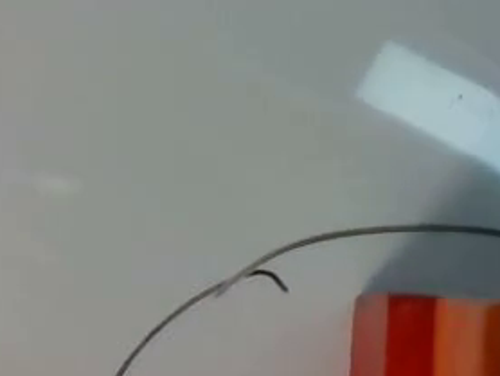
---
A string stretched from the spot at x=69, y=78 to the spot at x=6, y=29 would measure 1.6 cm.
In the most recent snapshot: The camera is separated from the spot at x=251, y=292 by 21.0 cm.
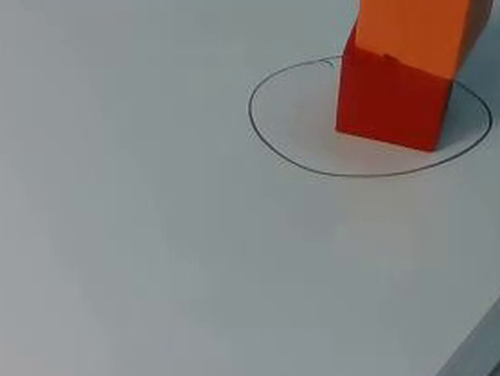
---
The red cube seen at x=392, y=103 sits 51.7 cm from the camera.
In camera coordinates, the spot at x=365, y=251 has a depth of 49.3 cm.
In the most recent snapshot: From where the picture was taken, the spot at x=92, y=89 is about 57.3 cm away.
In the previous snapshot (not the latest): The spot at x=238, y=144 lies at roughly 21.3 cm from the camera.
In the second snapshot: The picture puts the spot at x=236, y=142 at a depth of 54.2 cm.
